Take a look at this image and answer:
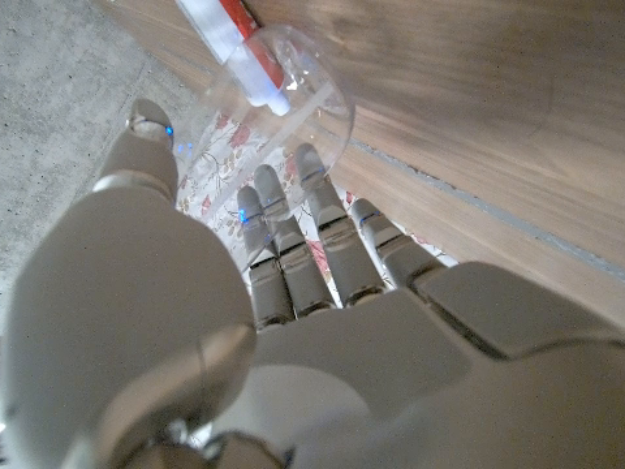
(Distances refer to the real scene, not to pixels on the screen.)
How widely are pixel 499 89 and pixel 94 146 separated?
837 millimetres

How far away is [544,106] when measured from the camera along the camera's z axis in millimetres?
115

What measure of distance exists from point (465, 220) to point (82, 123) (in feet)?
2.61

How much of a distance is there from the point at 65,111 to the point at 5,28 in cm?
15.5

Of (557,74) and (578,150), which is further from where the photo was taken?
(578,150)

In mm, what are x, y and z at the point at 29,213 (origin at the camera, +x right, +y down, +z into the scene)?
(-705, -50, 618)

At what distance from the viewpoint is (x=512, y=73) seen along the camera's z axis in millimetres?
111

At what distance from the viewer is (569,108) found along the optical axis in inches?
4.34

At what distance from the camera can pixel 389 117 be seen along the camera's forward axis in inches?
7.62

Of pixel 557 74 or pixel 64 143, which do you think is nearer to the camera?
pixel 557 74

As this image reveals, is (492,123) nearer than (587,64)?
No

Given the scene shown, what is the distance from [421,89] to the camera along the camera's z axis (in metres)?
0.15

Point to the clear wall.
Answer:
[292,111]

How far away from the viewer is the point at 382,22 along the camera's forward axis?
124mm

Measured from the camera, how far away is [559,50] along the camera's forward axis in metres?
0.10

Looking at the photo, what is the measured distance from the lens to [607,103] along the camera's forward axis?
0.10m

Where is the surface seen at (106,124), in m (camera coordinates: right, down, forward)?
(-0.517, -0.255, 0.658)

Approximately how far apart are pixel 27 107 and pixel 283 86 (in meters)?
0.74
